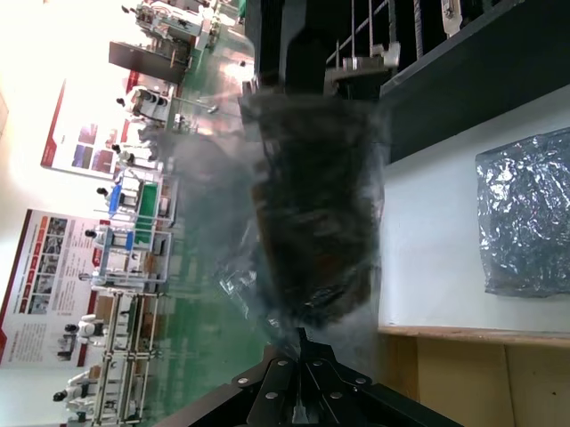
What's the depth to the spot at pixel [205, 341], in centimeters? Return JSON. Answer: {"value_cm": 400.6}
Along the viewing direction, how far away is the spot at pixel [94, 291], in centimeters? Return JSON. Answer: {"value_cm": 647.6}
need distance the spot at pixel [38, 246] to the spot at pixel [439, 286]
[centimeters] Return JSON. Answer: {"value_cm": 745.9}
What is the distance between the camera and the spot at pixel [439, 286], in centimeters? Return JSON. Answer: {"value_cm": 45.9}
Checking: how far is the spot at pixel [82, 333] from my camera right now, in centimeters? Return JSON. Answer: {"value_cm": 593.9}
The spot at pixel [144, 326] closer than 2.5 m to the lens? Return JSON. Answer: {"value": false}
